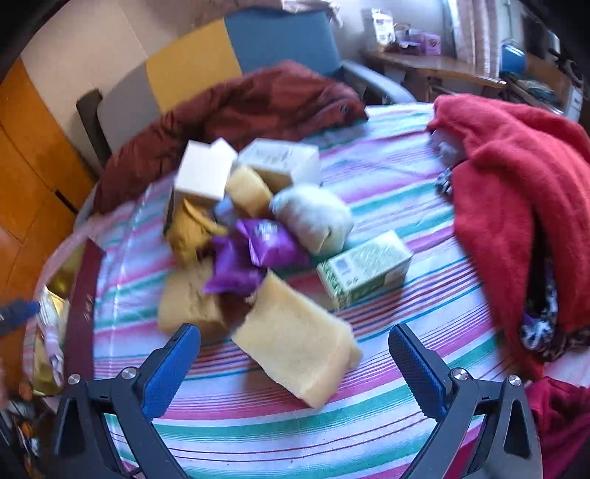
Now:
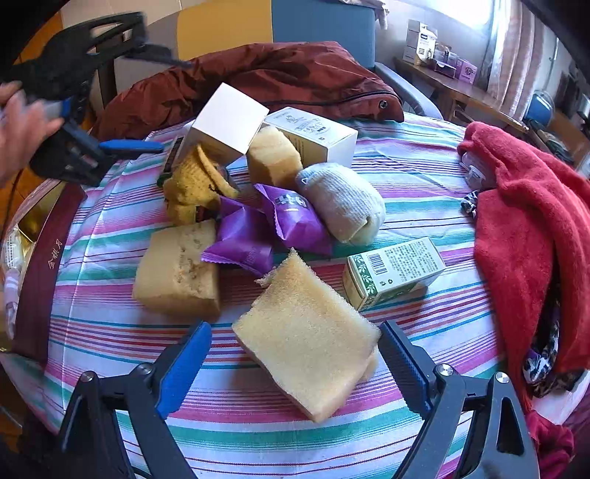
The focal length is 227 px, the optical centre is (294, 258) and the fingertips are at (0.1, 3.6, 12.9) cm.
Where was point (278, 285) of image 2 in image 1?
[262, 300]
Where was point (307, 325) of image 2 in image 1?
[288, 328]
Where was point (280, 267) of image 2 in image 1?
[261, 286]
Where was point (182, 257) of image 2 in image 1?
[191, 291]
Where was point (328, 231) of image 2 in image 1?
[301, 247]
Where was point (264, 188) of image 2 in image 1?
[243, 223]
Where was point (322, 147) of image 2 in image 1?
[286, 173]
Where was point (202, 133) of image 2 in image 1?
[185, 190]
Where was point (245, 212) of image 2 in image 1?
[231, 247]
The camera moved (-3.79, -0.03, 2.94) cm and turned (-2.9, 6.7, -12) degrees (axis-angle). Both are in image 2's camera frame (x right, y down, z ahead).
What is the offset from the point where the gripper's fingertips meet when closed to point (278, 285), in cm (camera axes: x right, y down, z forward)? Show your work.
In image 1: (262, 300)
Lens distortion: small
Without the rotation = (262, 300) rotated by (2.9, -6.7, 12) degrees = (228, 279)
Shift in x = 228 - 278 = -50 px
Pixels from centre = 228 - 294 = -66 px
Depth = (focal length * move right - pixels from centre * move ahead) / shift = (227 * (-3.79) - (-66) * 2.94) / (-50) = (-860.33 - (-194.04)) / (-50) = -666.29 / (-50) = 13.3 cm
Right of the camera = (x - centre x) * depth / focal length = (278 - 294) * 13.3 / 227 = -0.9 cm
Down from the camera = (y - centre y) * depth / focal length = (285 - 258) * 13.3 / 227 = 1.6 cm
Offset = (right, down, depth) - fingertips = (-0.9, 1.6, 13.3) - (0.1, 3.6, 12.9) = (-1.0, -2.0, 0.4) cm
Between the fingers? no
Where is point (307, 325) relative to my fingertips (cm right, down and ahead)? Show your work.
In image 1: (288, 328)
Lens distortion: small
Without the rotation = (288, 328) rotated by (2.9, -6.7, 12) degrees = (248, 311)
Shift in x = 248 - 307 = -59 px
Pixels from centre = 248 - 294 = -46 px
Depth = (focal length * move right - pixels from centre * move ahead) / shift = (227 * (-3.79) - (-46) * 2.94) / (-59) = (-860.33 - (-135.24)) / (-59) = -725.09 / (-59) = 12.3 cm
Right of the camera ≈ 0.7 cm
Down from the camera ≈ 3.8 cm
Offset = (right, down, depth) - fingertips = (0.7, 3.8, 12.3) - (0.1, 3.6, 12.9) = (0.6, 0.2, -0.6) cm
Between the fingers? yes
